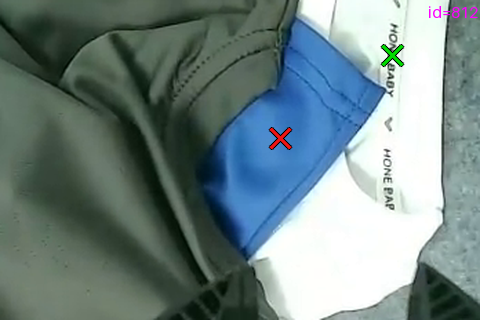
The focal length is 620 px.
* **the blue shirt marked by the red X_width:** 0.042 meters.
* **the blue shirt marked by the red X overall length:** 0.080 meters.
